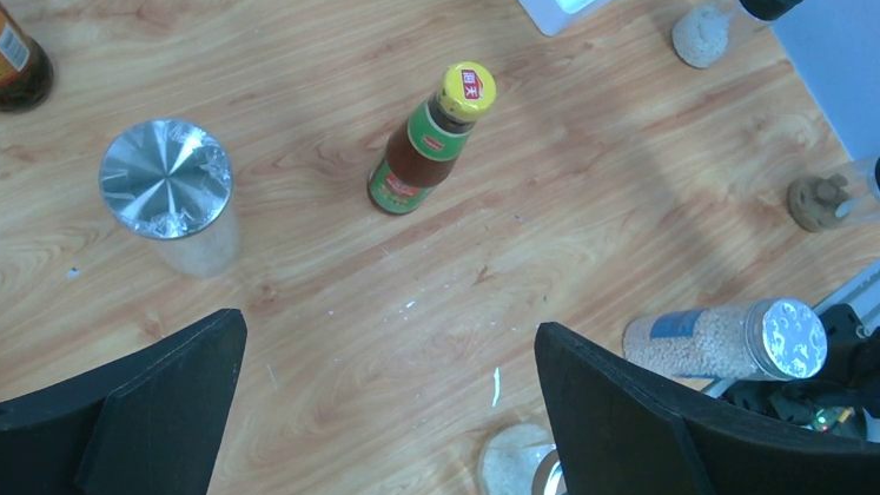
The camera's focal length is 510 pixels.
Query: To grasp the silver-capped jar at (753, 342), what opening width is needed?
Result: 5.6 centimetres
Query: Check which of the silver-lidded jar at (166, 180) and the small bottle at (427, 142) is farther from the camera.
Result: the small bottle
